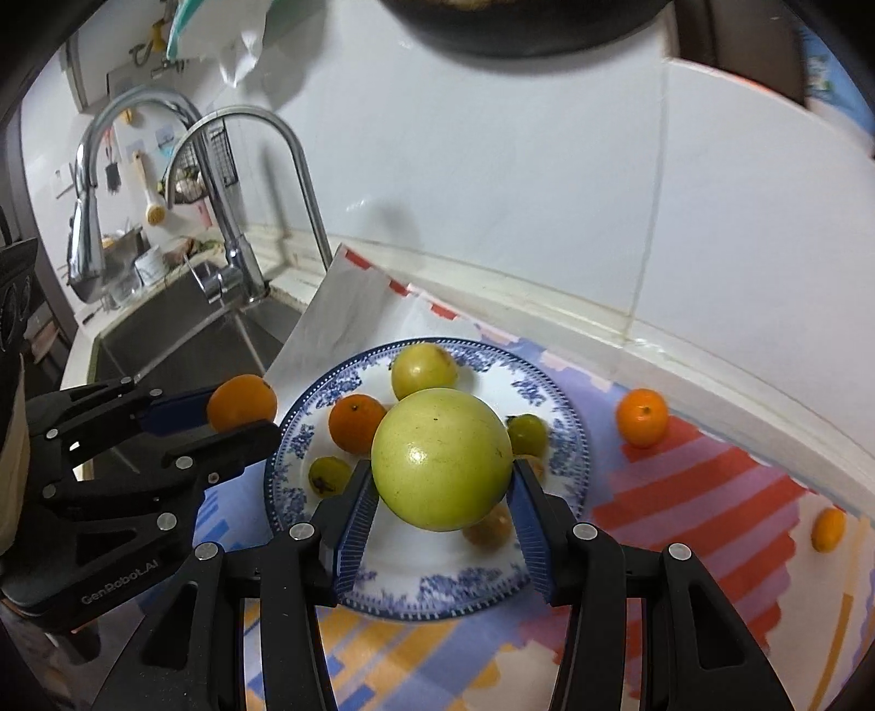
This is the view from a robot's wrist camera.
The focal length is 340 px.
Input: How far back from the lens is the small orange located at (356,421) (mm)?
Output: The small orange located at (356,421) sits about 212 millimetres away.
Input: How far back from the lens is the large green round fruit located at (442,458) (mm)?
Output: The large green round fruit located at (442,458) sits about 97 millimetres away.
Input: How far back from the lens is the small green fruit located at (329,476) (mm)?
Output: The small green fruit located at (329,476) sits about 191 millimetres away.
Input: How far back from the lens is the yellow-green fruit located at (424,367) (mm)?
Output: The yellow-green fruit located at (424,367) sits about 225 millimetres away.
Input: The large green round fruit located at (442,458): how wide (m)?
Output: Just about 0.047 metres.
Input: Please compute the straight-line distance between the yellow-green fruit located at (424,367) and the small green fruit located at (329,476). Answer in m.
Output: ~0.093 metres
